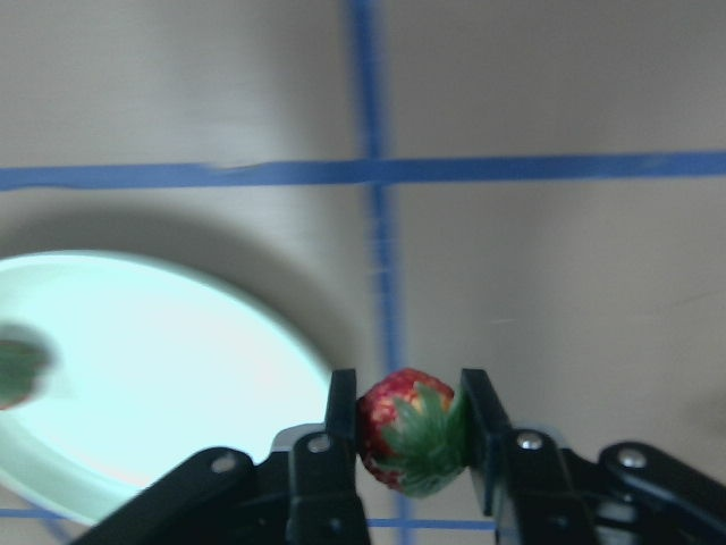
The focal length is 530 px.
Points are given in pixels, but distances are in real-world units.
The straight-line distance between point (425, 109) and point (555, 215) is 0.06m.
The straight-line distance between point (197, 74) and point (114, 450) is 0.21m.
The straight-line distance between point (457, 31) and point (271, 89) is 0.06m.
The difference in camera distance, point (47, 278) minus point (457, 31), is 0.05m.
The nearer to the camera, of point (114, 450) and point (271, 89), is point (271, 89).
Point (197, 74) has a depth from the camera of 0.18m.
